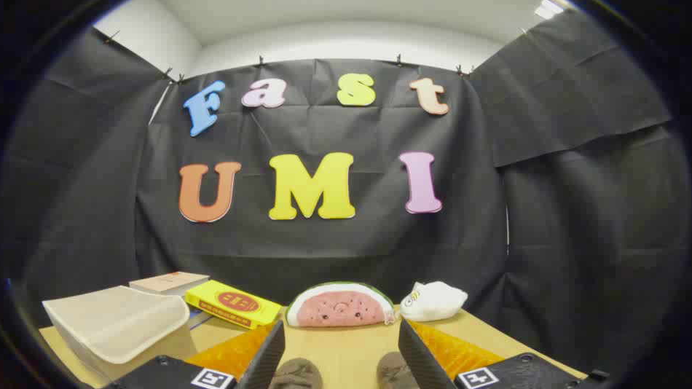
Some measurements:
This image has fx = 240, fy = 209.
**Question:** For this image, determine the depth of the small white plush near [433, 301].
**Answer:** 55.3 centimeters.

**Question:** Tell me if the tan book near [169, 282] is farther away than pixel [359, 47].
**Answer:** No.

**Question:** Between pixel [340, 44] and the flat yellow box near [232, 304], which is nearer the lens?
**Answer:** The flat yellow box near [232, 304].

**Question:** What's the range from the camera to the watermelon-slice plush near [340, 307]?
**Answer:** 55.5 centimeters.

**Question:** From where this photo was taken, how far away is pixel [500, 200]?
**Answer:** 95.9 centimeters.

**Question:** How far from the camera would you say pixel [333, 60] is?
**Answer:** 116.5 centimeters.

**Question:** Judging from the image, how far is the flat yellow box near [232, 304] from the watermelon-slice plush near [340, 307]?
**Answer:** 30.4 centimeters.

